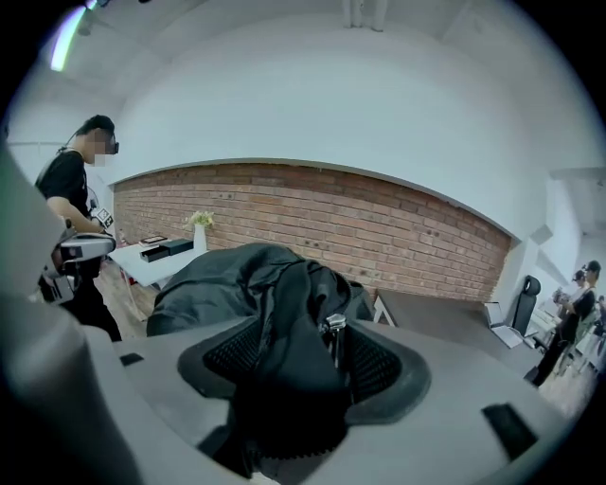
Tell me: point x=429, y=238 or point x=398, y=181, which is nearer the camera?
Point x=398, y=181.
Of point x=401, y=321 and point x=352, y=217, which one is farther from the camera?
Point x=352, y=217.
What's the camera depth reading for point x=426, y=204, in inches?
28.1 inches.
Depth of point x=180, y=217 from the viewer, in inches?
41.3 inches.
Estimate the camera's range to point x=374, y=223. [inches]
31.6 inches.
Could you work out the distance between point x=426, y=204 and point x=429, y=238, in inches?
8.7 inches.
